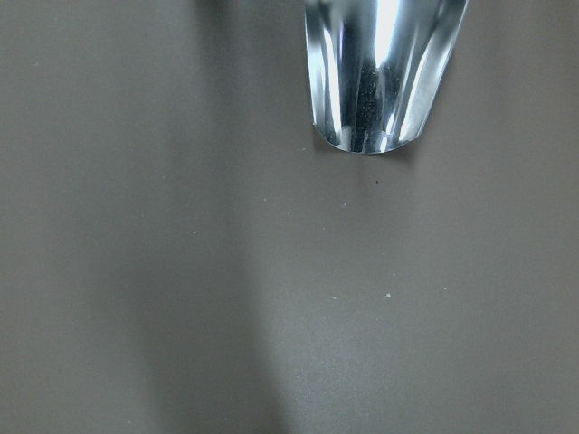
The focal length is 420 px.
Give a pixel on a metal scoop, and its distance along the optical axis in millimetres.
=> (384, 73), 265 millimeters
